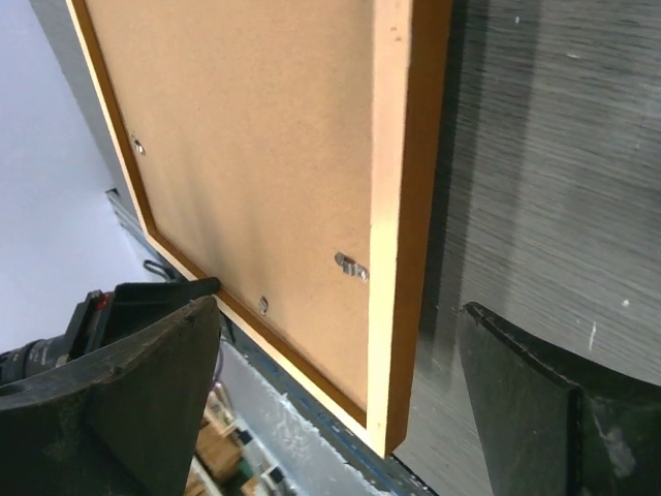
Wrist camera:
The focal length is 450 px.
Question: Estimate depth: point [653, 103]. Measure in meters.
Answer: I'd say 0.124 m.

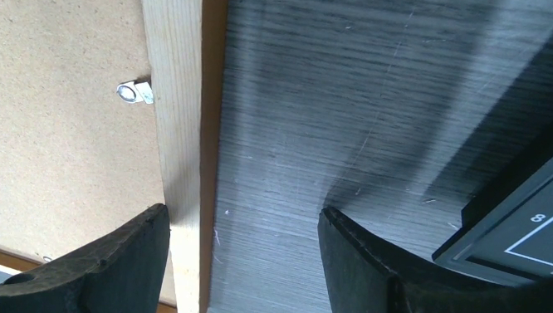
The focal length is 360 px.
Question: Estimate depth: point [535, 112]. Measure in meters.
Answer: I'd say 0.102 m.

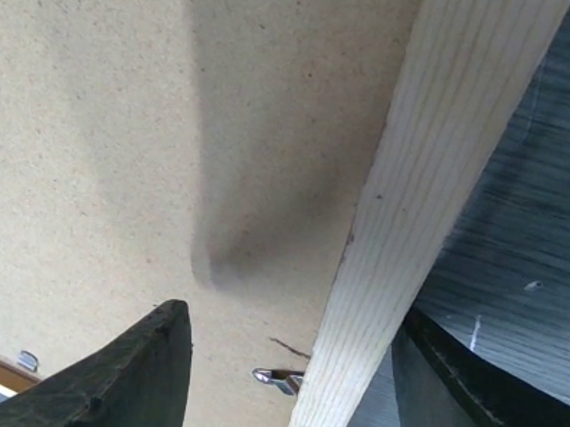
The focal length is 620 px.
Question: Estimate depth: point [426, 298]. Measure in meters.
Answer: I'd say 0.141 m.

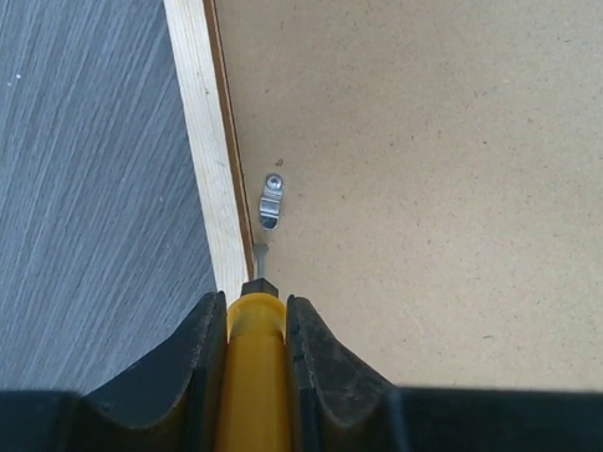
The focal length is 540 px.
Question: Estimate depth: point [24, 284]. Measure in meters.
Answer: I'd say 0.270 m.

